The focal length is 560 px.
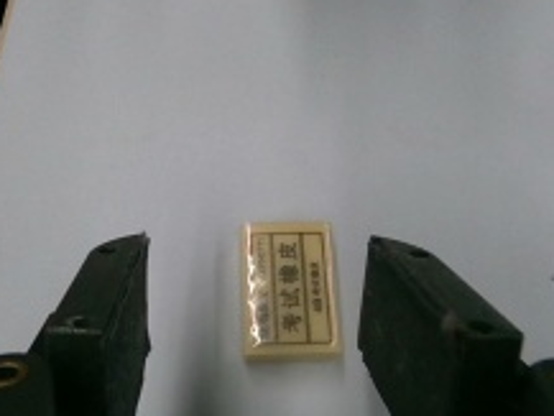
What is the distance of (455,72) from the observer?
0.18 metres

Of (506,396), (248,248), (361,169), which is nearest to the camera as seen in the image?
(506,396)

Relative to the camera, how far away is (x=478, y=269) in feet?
0.50

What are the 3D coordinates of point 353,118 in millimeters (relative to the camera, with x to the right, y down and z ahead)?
(22, -26, 168)

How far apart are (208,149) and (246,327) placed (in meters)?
0.06

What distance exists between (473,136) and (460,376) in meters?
0.11

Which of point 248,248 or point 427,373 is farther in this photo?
point 248,248

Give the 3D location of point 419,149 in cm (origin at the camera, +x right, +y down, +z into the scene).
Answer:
(4.0, -1.6, 16.6)

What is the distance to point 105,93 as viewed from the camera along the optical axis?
166 mm

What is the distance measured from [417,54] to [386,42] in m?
0.01

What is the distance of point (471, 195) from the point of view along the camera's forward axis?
6.33 inches

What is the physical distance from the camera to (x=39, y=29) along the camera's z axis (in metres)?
0.17

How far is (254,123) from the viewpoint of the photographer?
0.17m

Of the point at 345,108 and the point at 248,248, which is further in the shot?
the point at 345,108

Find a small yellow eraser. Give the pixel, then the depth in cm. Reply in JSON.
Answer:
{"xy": [292, 289], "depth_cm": 13.3}

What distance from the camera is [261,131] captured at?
0.539 ft

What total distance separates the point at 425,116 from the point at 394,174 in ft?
0.07

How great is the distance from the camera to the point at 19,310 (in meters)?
0.14
